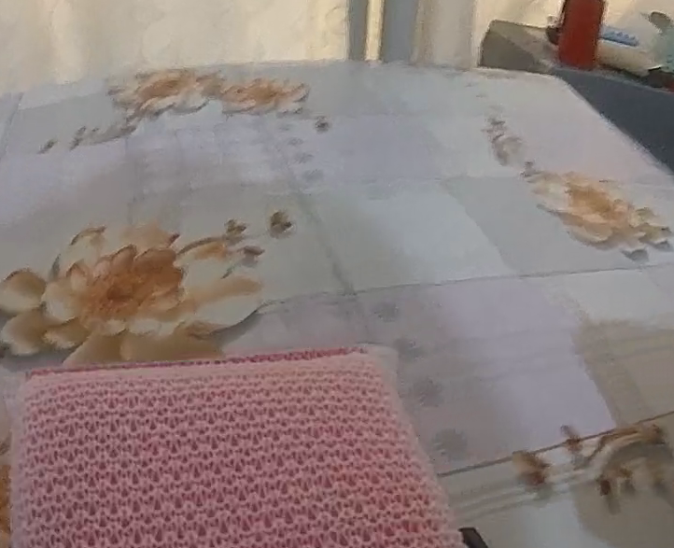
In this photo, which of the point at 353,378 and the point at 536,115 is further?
the point at 536,115

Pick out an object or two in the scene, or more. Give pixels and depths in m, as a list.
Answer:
- floral-cloth table [333, 230]: 0.304 m

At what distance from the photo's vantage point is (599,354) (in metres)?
0.253

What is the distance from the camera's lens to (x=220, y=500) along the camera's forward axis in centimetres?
8.8

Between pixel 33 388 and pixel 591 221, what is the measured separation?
346 millimetres

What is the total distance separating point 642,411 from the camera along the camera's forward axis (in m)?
0.228

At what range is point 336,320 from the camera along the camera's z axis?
24.9 cm

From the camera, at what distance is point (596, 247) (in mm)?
327

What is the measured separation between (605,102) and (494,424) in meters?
0.988

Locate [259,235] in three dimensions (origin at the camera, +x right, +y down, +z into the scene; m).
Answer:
(-0.039, -0.020, 0.294)

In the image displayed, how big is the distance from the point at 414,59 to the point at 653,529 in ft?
3.377

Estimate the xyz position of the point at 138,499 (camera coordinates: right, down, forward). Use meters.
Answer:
(-0.032, 0.037, 0.085)

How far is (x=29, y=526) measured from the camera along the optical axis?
77mm

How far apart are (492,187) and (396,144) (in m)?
0.074

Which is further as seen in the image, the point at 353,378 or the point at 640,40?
the point at 640,40

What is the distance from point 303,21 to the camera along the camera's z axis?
3.394 ft

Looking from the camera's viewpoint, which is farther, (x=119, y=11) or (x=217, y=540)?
(x=119, y=11)

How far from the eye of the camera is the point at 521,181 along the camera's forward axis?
37.9 cm
